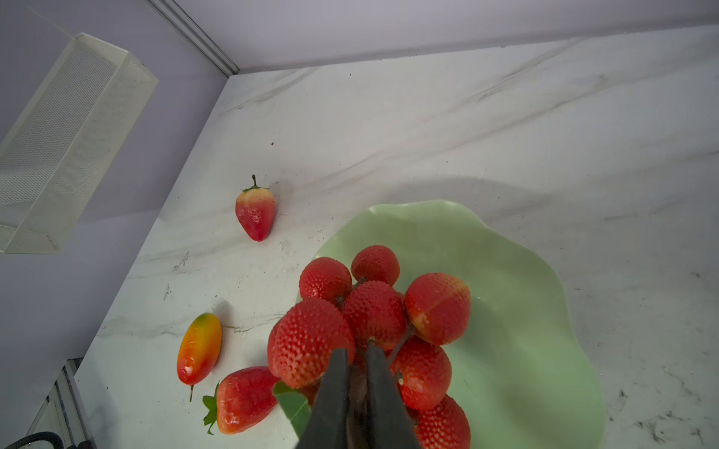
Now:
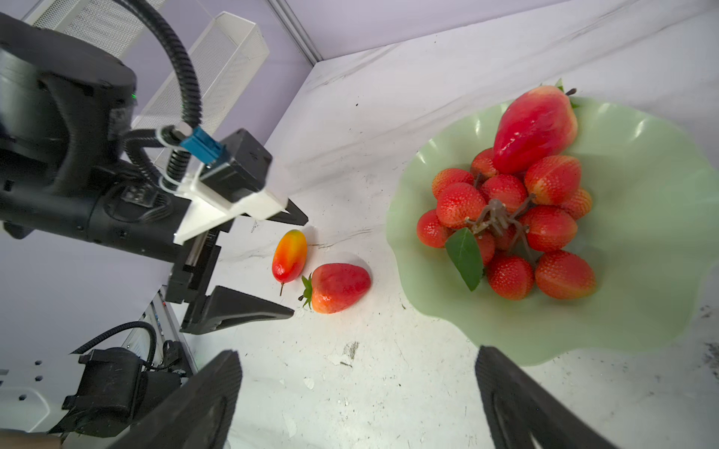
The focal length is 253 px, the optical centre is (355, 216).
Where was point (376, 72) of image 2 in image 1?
[292, 103]
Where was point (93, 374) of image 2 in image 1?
moved
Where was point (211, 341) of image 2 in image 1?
[122, 443]
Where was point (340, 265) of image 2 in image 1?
[250, 375]
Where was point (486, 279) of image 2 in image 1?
hidden
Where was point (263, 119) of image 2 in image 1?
[172, 148]
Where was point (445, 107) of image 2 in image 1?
[360, 164]
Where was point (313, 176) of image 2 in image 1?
[228, 233]
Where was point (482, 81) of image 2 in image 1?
[396, 137]
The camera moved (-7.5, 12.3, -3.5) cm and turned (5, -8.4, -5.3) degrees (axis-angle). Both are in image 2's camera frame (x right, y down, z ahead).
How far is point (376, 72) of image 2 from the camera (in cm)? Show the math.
In image 1: (292, 103)
Lens distortion: small, but non-square pixels can throw off triangulation
Depth by eye ≈ 53.6 cm
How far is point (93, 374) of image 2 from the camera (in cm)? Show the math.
In image 1: it moved, so can't triangulate
Depth by eye ≈ 31.9 cm
